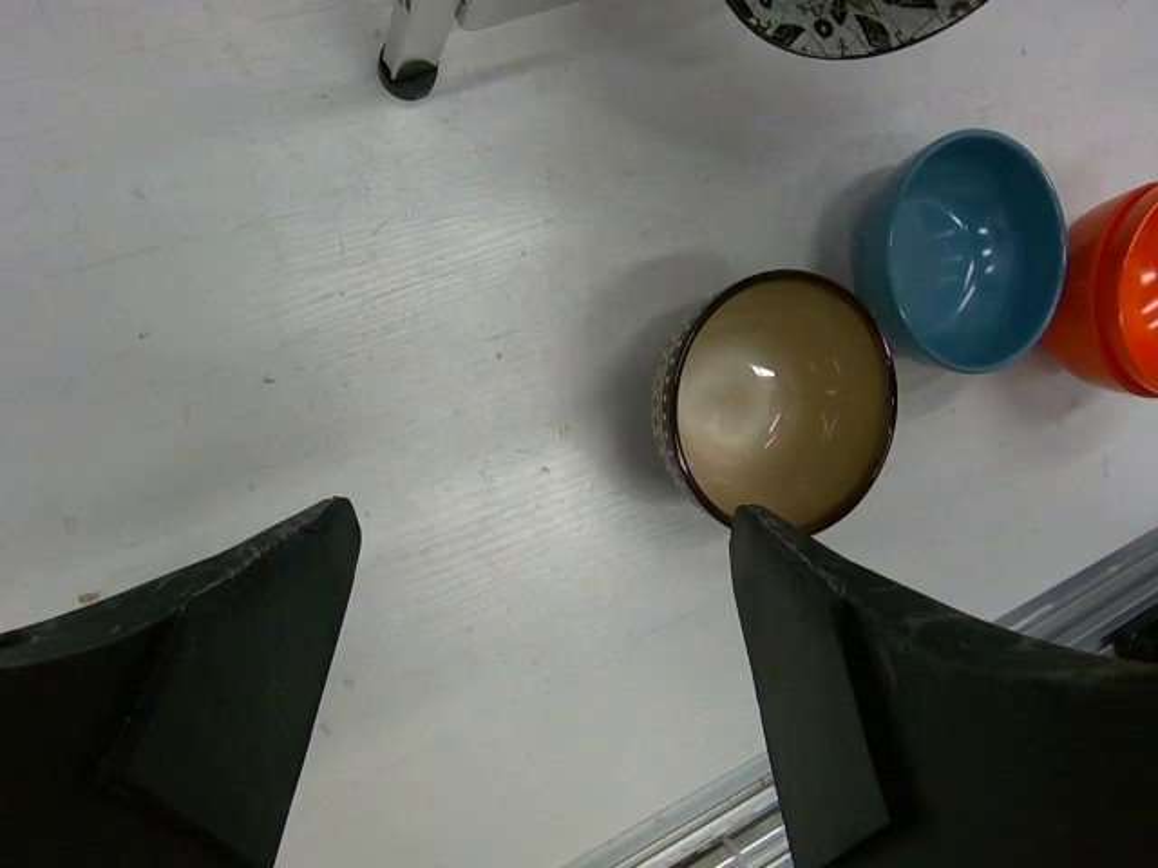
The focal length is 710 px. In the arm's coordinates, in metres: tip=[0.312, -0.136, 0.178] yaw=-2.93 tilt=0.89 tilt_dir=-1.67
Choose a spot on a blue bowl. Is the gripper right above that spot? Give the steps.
Blue bowl: pixel (963, 234)
Going straight down, the gripper lands at: (419, 462)
Gap right in the picture: about 0.290 m
Gap up in the picture: about 0.117 m
Picture right, in the arm's axes = (cos(yaw), sin(yaw)) = (cos(-2.93), sin(-2.93)) = (-0.978, -0.210)
Picture up, in the arm's axes = (-sin(yaw), cos(yaw)) = (0.210, -0.978)
Move = gap right * picture right + gap up * picture up = 0.290 * (-0.978, -0.210) + 0.117 * (0.210, -0.978) = (-0.259, -0.175) m
Target = tip + move = (0.312, -0.136) + (-0.259, -0.175) = (0.053, -0.311) m
Distance to move = sqrt((-0.259)^2 + (-0.175)^2) = 0.313 m
Lined up (within 0.02 m)? 0.313 >= 0.02, so no
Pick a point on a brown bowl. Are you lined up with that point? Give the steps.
Brown bowl: pixel (773, 396)
Going straight down, the gripper lands at: (419, 462)
Gap right in the picture: about 0.167 m
Gap up in the picture: about 0.029 m
Picture right, in the arm's axes = (cos(yaw), sin(yaw)) = (cos(-2.93), sin(-2.93)) = (-0.978, -0.210)
Picture up, in the arm's axes = (-sin(yaw), cos(yaw)) = (0.210, -0.978)
Move = gap right * picture right + gap up * picture up = 0.167 * (-0.978, -0.210) + 0.029 * (0.210, -0.978) = (-0.157, -0.063) m
Target = tip + move = (0.312, -0.136) + (-0.157, -0.063) = (0.155, -0.199) m
Distance to move = sqrt((-0.157)^2 + (-0.063)^2) = 0.169 m
Lined up (within 0.02 m)? 0.169 >= 0.02, so no
